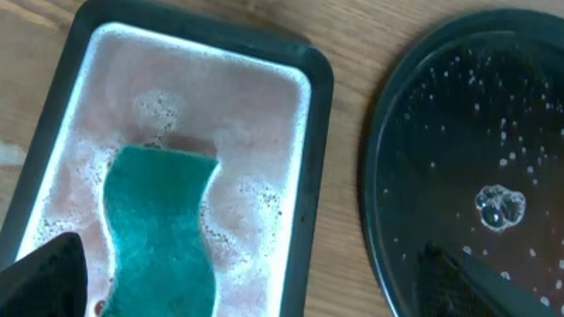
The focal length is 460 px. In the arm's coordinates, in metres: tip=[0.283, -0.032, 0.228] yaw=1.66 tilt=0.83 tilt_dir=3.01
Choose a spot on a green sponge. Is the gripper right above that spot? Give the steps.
Green sponge: at (161, 245)
Where the gripper would land: (169, 260)
Offset right in the picture ≈ -0.005 m
Offset up in the picture ≈ 0.009 m
Picture right, in the arm's axes = (cos(yaw), sin(yaw)) = (cos(1.66), sin(1.66)) = (-0.089, 0.996)
Picture up, in the arm's axes = (-sin(yaw), cos(yaw)) = (-0.996, -0.089)
Move = offset right * picture right + offset up * picture up = -0.005 * (-0.089, 0.996) + 0.009 * (-0.996, -0.089) = (-0.009, -0.006) m
Target = tip + move = (0.283, -0.032) + (-0.009, -0.006) = (0.274, -0.038) m
Distance to move = sqrt((-0.009)^2 + (-0.006)^2) = 0.011 m
Lined up (within 0.02 m)? 0.011 < 0.02, so yes
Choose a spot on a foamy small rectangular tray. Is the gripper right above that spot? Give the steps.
Foamy small rectangular tray: at (208, 23)
Where the gripper would land: (169, 260)
Offset right in the picture ≈ 0.016 m
Offset up in the picture ≈ 0.166 m
Picture right, in the arm's axes = (cos(yaw), sin(yaw)) = (cos(1.66), sin(1.66)) = (-0.089, 0.996)
Picture up, in the arm's axes = (-sin(yaw), cos(yaw)) = (-0.996, -0.089)
Move = offset right * picture right + offset up * picture up = 0.016 * (-0.089, 0.996) + 0.166 * (-0.996, -0.089) = (-0.167, 0.001) m
Target = tip + move = (0.283, -0.032) + (-0.167, 0.001) = (0.116, -0.031) m
Distance to move = sqrt((-0.167)^2 + 0.001^2) = 0.167 m
Lined up (within 0.02 m)? 0.167 >= 0.02, so no
